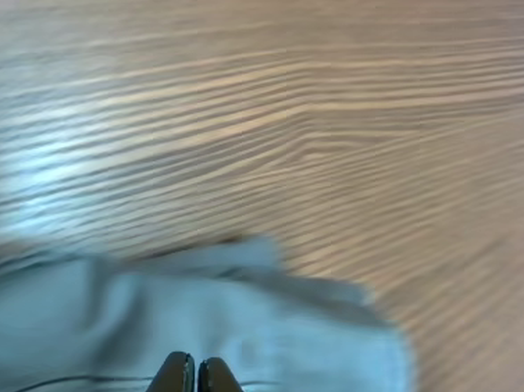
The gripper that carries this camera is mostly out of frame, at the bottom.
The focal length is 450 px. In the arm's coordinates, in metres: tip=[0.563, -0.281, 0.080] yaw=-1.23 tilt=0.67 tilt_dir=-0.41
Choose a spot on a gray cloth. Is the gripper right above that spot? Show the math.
Gray cloth: pixel (31, 367)
Spot straight below the gripper: (91, 308)
Offset right in the picture ≈ -0.021 m
Offset up in the picture ≈ -0.020 m
Picture right, in the arm's axes = (cos(yaw), sin(yaw)) = (cos(-1.23), sin(-1.23)) = (0.334, -0.942)
Picture up, in the arm's axes = (-sin(yaw), cos(yaw)) = (0.942, 0.334)
Move = offset right * picture right + offset up * picture up = -0.021 * (0.334, -0.942) + (-0.020) * (0.942, 0.334) = (-0.026, 0.013) m
Target = tip + move = (0.563, -0.281) + (-0.026, 0.013) = (0.537, -0.268) m
Distance to move = sqrt((-0.026)^2 + 0.013^2) = 0.029 m
Lined up (within 0.02 m)? 0.029 >= 0.02, so no
